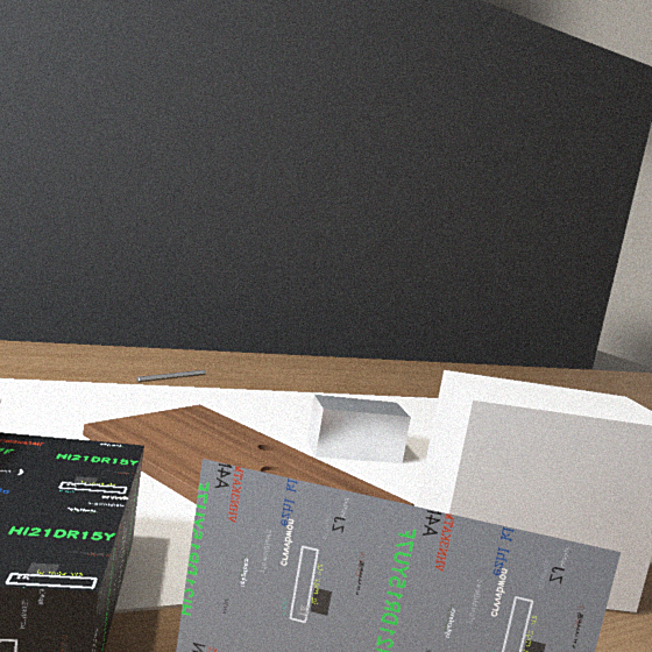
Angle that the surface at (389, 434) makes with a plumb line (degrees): 0
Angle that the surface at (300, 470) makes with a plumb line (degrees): 90
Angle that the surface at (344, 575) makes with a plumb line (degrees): 0
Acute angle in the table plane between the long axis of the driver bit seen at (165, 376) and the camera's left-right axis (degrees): 50
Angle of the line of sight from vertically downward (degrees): 80
